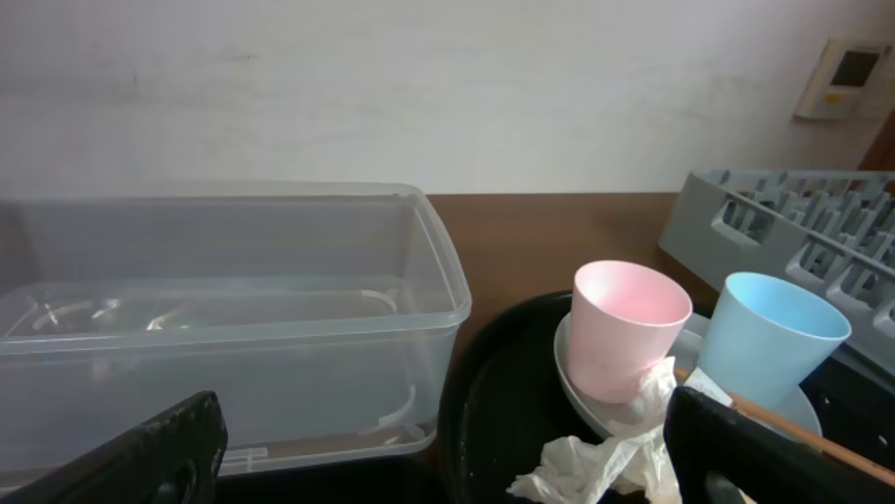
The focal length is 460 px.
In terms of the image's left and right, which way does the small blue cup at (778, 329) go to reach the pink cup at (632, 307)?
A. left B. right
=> A. left
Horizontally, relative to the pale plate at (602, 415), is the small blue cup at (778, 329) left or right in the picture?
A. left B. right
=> B. right
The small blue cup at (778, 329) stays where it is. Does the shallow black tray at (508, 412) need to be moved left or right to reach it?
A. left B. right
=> B. right
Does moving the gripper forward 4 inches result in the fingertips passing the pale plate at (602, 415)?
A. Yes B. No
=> B. No
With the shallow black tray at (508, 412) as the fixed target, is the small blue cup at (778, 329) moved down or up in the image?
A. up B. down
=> B. down
